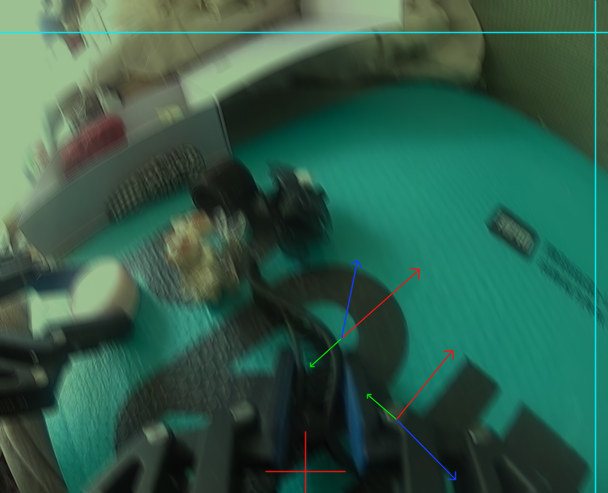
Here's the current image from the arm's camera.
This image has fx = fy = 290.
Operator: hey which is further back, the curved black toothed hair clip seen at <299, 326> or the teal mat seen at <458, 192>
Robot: the teal mat
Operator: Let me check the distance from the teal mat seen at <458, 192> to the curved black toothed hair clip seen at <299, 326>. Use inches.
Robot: 6.3 in
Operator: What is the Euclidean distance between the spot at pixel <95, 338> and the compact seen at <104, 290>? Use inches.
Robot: 1.2 in
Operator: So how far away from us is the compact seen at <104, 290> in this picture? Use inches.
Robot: 5.3 in
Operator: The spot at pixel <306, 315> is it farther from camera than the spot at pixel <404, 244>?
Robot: no
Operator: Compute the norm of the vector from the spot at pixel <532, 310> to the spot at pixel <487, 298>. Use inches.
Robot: 1.3 in
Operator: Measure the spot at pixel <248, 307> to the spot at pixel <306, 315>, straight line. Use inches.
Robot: 1.5 in
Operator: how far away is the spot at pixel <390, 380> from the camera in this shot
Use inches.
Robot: 4.6 in
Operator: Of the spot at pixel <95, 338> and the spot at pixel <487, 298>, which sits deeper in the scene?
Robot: the spot at pixel <487, 298>
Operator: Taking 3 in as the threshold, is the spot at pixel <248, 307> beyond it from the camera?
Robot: yes
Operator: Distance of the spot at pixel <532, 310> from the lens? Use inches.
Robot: 5.0 in
